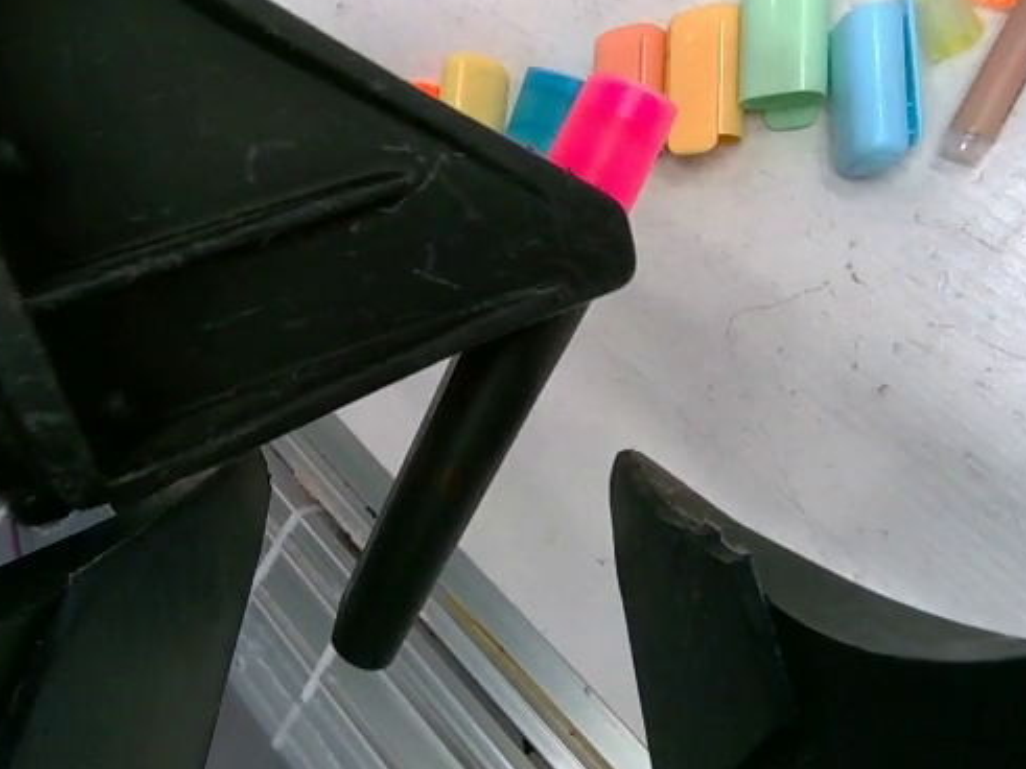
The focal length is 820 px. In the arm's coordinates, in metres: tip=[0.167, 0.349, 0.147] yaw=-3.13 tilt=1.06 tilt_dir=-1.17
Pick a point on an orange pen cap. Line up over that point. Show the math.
Orange pen cap: pixel (630, 53)
Spot straight below the gripper: (436, 470)
Offset right in the image ≈ -0.007 m (as if seen from straight overhead; perspective puts the point's pixel right of the landing spot)
Offset up in the image ≈ 0.121 m
Image right, in the arm's axes = (cos(yaw), sin(yaw)) = (cos(-3.13), sin(-3.13)) = (-1.000, -0.012)
Image up, in the arm's axes = (-sin(yaw), cos(yaw)) = (0.012, -1.000)
Move = offset right * image right + offset up * image up = -0.007 * (-1.000, -0.012) + 0.121 * (0.012, -1.000) = (0.008, -0.121) m
Goal = tip + move = (0.167, 0.349) + (0.008, -0.121) = (0.175, 0.228) m
Distance to move = sqrt(0.008^2 + (-0.121)^2) = 0.121 m
Already lined up (within 0.02 m)? 0.121 >= 0.02, so no
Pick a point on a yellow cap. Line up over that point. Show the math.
Yellow cap: pixel (701, 70)
Spot straight below the gripper: (436, 470)
Offset right in the image ≈ 0.014 m
Offset up in the image ≈ 0.111 m
Image right, in the arm's axes = (cos(yaw), sin(yaw)) = (cos(-3.13), sin(-3.13)) = (-1.000, -0.012)
Image up, in the arm's axes = (-sin(yaw), cos(yaw)) = (0.012, -1.000)
Move = offset right * image right + offset up * image up = 0.014 * (-1.000, -0.012) + 0.111 * (0.012, -1.000) = (-0.013, -0.111) m
Goal = tip + move = (0.167, 0.349) + (-0.013, -0.111) = (0.154, 0.238) m
Distance to move = sqrt((-0.013)^2 + (-0.111)^2) = 0.112 m
Already lined up (within 0.02 m)? 0.112 >= 0.02, so no
